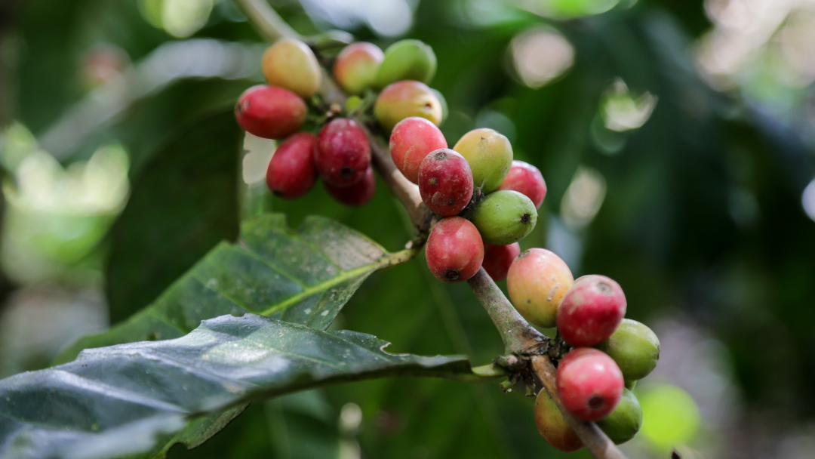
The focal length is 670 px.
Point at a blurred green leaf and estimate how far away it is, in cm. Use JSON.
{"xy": [175, 213], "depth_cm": 20.1}
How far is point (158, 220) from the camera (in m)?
0.20
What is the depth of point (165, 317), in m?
0.16
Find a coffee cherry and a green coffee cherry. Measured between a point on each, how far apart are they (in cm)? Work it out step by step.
Coffee cherry: at (538, 285), depth ~ 11.8 cm
Green coffee cherry: at (505, 217), depth ~ 12.3 cm
Difference in the image plane ~ 1.3 cm
Depth difference = 12.3 - 11.8 = 0.5 cm
Distance = sqrt(difference in the image plane**2 + depth difference**2) = sqrt(1.3**2 + 0.5**2) = 1.4 cm
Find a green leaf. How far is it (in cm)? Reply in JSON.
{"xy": [259, 279], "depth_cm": 15.5}
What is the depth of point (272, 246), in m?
0.16
